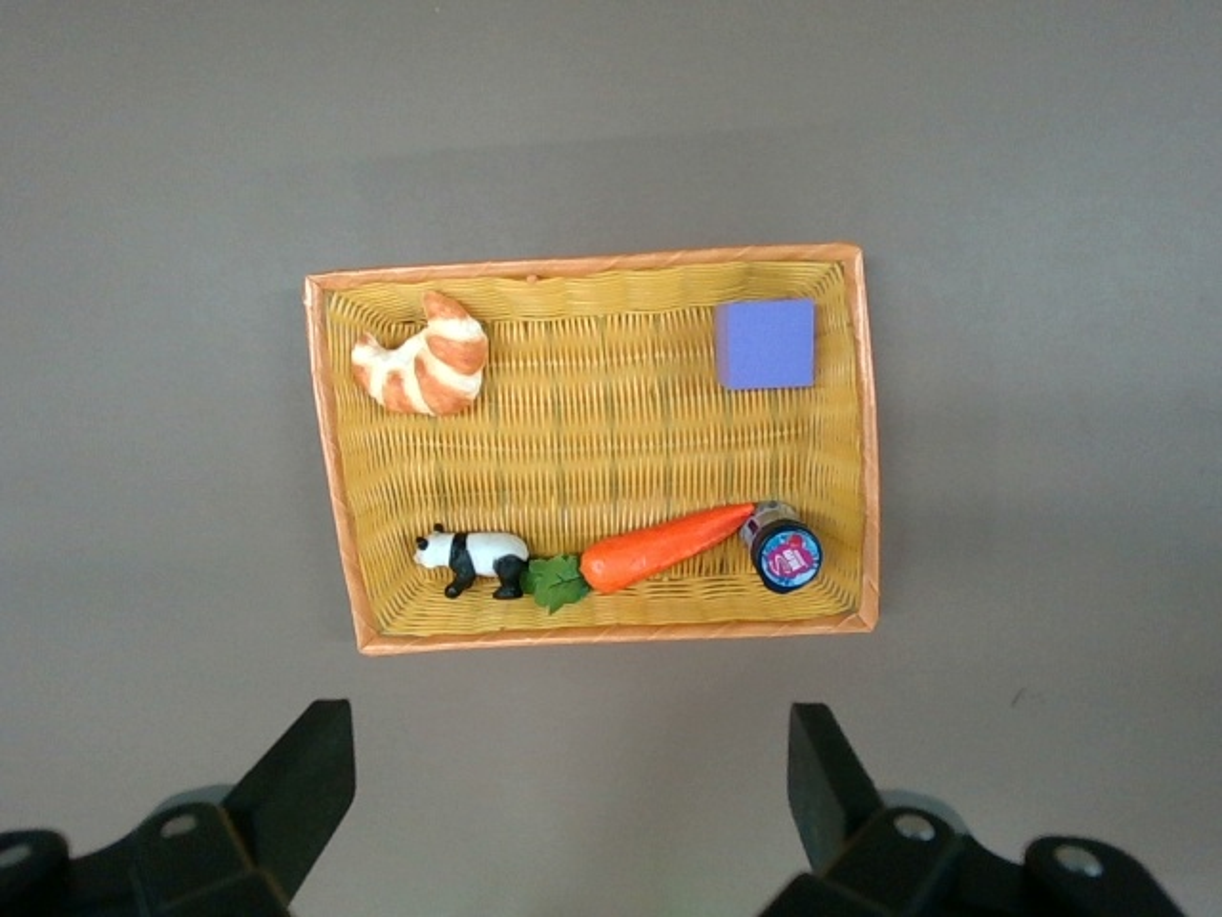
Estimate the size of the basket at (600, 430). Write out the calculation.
Actual span ≈ 39.6 cm
Edge pixels: (328, 464), (875, 435)
Span in the image = √((875 − 328)² + (464 − 435)²) = 548 px
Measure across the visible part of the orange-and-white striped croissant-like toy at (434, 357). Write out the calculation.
Actual span ≈ 9.5 cm
Edge pixels: (374, 397), (480, 328)
Span in the image = √((480 − 374)² + (397 − 328)²) = 126 px
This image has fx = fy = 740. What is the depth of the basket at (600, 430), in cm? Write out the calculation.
Distance from the camera = focal length × actual span ÷ span in the image = 740 × 39.6 ÷ 548 = 53.5 cm
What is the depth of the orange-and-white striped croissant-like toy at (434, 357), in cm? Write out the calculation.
Distance from the camera = focal length × actual span ÷ span in the image = 740 × 9.5 ÷ 126 = 55.8 cm
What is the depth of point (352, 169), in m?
0.570
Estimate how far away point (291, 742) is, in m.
0.130
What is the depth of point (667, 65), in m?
0.556
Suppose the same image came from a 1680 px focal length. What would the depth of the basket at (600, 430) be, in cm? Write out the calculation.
Distance from the camera = focal length × actual span ÷ span in the image = 1680 × 39.6 ÷ 548 = 121.4 cm
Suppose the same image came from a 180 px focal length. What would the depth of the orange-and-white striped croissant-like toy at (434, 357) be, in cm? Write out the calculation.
Distance from the camera = focal length × actual span ÷ span in the image = 180 × 9.5 ÷ 126 = 13.6 cm
